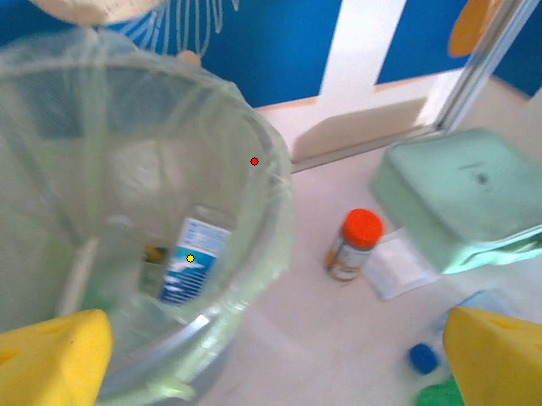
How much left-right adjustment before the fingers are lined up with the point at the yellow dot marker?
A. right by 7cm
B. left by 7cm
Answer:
B. left by 7cm
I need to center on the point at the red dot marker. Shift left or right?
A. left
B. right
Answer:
A. left
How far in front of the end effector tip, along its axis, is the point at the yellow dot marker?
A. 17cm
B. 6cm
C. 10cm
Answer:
A. 17cm
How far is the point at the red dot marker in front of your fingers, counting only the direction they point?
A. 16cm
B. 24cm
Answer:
A. 16cm
